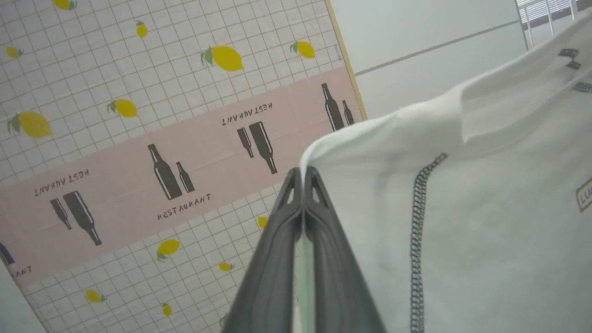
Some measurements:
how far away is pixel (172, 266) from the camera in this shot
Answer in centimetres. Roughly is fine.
59 cm
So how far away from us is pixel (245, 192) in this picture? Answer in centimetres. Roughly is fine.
61 cm
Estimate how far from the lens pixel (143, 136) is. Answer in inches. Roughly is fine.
22 in
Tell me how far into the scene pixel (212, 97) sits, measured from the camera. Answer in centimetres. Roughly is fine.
58 cm
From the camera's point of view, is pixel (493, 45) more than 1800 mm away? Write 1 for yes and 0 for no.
0
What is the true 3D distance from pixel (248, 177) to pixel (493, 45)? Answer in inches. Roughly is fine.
42 in
